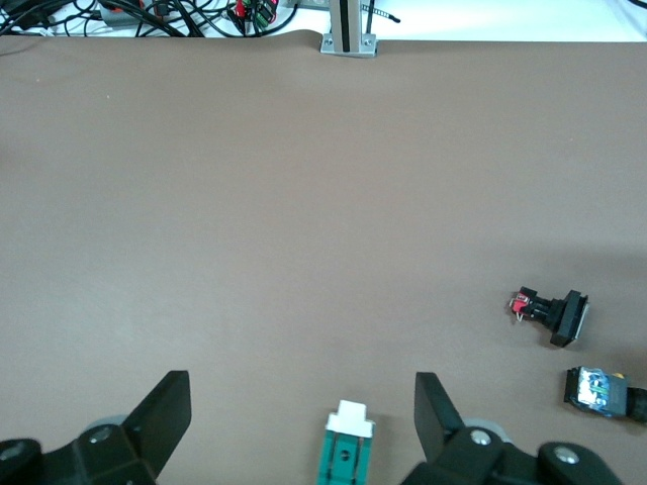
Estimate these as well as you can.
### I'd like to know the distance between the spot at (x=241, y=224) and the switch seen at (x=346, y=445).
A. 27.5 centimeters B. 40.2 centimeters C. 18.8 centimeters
A

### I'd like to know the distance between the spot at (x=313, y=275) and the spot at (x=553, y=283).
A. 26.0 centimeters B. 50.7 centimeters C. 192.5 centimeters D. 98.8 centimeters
A

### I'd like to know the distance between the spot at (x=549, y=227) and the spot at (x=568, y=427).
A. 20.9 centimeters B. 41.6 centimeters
A

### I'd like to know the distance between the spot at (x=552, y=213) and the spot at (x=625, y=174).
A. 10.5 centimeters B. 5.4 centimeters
A

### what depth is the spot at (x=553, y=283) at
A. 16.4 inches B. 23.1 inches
A

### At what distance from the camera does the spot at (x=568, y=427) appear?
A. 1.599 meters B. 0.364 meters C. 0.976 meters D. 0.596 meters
B

